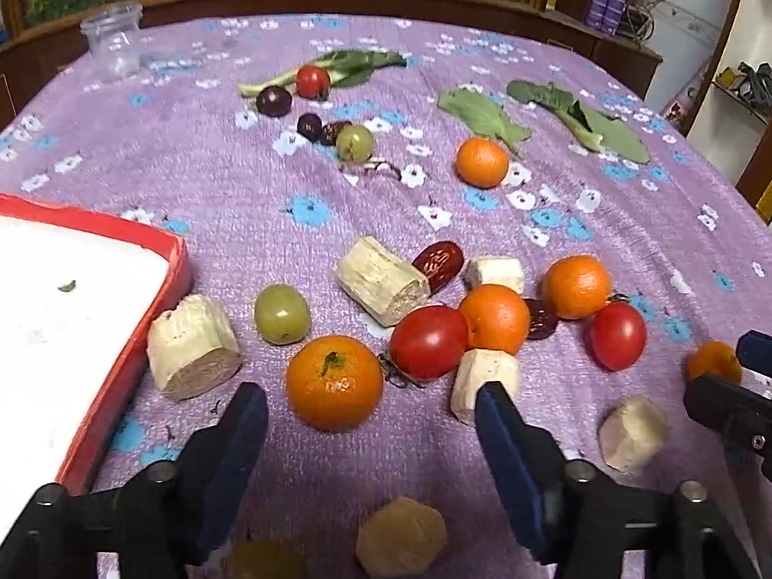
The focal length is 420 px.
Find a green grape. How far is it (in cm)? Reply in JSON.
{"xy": [283, 319], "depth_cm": 16.6}
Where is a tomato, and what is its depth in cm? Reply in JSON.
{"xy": [429, 340], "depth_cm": 15.6}
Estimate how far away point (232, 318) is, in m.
0.182
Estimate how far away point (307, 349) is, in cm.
14.5
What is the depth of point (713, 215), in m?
0.313
